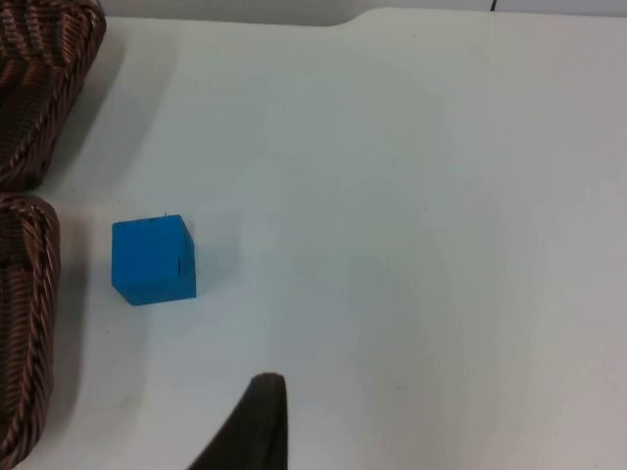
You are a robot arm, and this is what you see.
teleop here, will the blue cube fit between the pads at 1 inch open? No.
